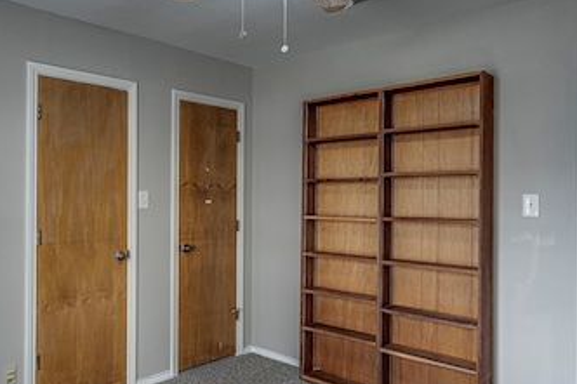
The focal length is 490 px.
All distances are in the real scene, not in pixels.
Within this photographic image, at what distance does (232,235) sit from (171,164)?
2.75 ft

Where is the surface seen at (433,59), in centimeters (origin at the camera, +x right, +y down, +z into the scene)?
(90, -83, 323)

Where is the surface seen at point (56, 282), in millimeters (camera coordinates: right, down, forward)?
(-1421, 553, 2867)

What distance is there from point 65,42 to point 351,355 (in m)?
2.81

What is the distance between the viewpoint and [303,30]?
3286mm

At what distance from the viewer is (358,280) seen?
3.55m

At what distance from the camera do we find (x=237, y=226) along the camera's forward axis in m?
4.07

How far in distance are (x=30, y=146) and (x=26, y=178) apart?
18cm

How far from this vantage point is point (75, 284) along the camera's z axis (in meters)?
2.96

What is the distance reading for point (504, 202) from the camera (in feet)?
9.65

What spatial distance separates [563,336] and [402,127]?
1.46 metres

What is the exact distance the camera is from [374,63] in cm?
349

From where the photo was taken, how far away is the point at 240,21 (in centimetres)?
306

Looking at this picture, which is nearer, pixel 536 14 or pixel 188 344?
pixel 536 14

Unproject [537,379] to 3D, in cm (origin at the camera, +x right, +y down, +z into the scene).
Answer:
(134, 103, 280)

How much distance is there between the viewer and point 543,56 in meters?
2.83

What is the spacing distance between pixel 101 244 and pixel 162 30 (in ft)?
4.81

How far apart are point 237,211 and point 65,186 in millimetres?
1501

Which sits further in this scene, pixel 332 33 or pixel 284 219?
pixel 284 219

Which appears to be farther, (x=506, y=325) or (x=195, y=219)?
(x=195, y=219)

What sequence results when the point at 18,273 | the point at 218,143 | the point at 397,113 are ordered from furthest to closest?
the point at 218,143 → the point at 397,113 → the point at 18,273

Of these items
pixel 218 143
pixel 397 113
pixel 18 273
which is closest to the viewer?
pixel 18 273

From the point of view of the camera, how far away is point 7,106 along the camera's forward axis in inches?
105
